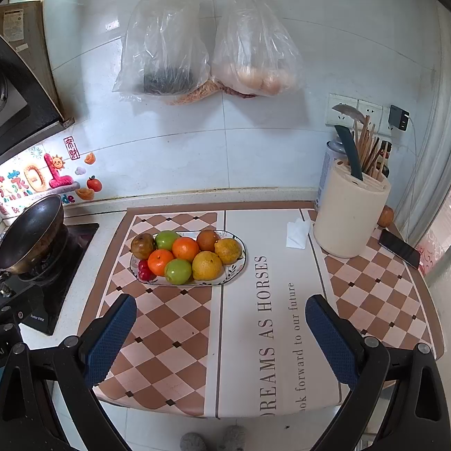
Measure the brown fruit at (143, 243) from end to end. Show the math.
True size: about 6.1 cm
Edge pixels: (135, 256), (150, 234)
Size in the image = sqrt((150 - 135)^2 + (256 - 234)^2) = 27 px
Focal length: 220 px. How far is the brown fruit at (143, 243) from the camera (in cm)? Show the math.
Depth = focal length * true size / size in the image = 220 * 6.1 / 27 = 49.7 cm
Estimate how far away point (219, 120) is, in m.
0.473
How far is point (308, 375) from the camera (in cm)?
30.4
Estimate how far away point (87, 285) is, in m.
0.472
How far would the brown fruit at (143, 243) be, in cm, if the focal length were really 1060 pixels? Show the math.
Depth = focal length * true size / size in the image = 1060 * 6.1 / 27 = 239.5 cm
